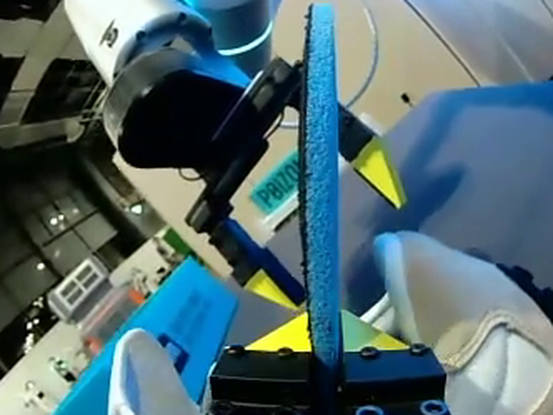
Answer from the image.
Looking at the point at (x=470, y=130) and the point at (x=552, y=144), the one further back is the point at (x=470, y=130).
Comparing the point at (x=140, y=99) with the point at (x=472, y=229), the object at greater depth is the point at (x=472, y=229).
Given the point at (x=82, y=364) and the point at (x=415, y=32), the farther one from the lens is the point at (x=82, y=364).
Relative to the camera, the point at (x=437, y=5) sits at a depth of 1.611 meters.
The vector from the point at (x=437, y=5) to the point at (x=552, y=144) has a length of 1.861 meters.
